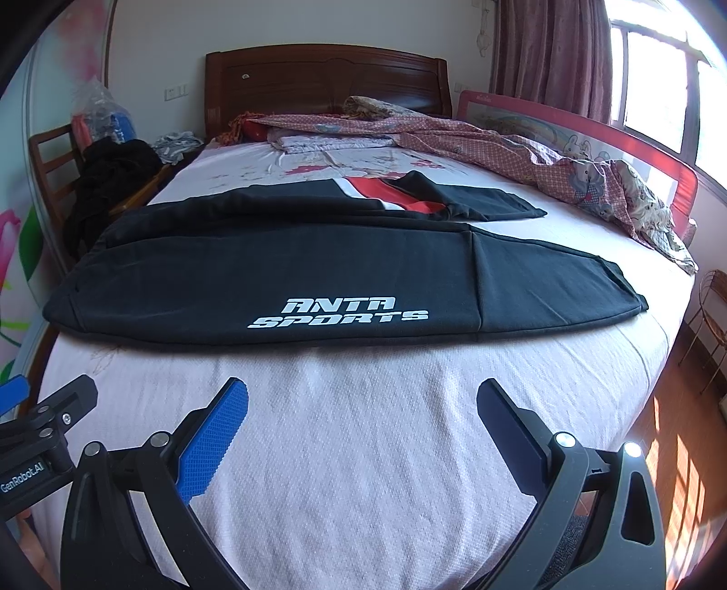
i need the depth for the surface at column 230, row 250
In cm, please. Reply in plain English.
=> The surface at column 230, row 250 lies at roughly 29.5 cm from the camera.
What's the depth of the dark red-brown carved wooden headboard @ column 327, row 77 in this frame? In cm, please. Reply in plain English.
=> The camera is separated from the dark red-brown carved wooden headboard @ column 327, row 77 by 138.5 cm.
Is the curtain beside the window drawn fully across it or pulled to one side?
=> The curtain is pulled to one side, leaving much of the window uncovered.
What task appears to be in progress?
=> Folding a garment
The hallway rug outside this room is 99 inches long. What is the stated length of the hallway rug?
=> 99 inches
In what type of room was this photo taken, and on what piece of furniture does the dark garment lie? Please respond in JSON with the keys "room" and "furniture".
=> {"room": "bedroom", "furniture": "bed"}
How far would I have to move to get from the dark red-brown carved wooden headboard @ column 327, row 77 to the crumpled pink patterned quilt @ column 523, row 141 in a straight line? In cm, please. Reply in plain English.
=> Going straight from the dark red-brown carved wooden headboard @ column 327, row 77 to the crumpled pink patterned quilt @ column 523, row 141 covers 138.0 cm.
